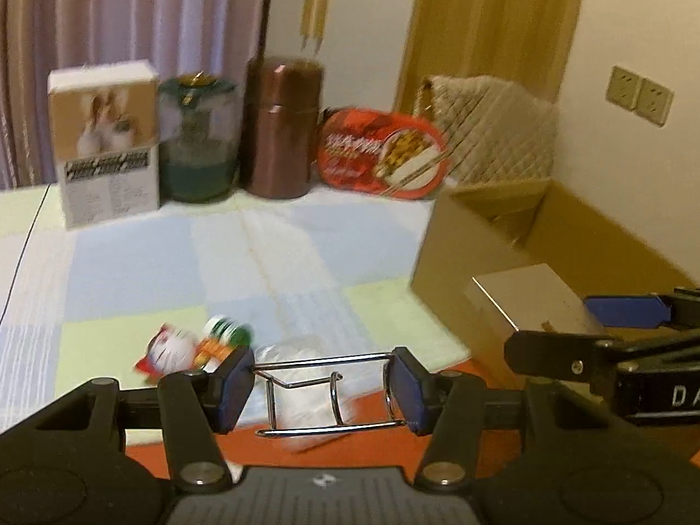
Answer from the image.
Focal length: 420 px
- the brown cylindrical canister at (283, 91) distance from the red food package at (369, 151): 172mm.
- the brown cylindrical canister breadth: 105mm.
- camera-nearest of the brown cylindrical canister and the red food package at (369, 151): The brown cylindrical canister.
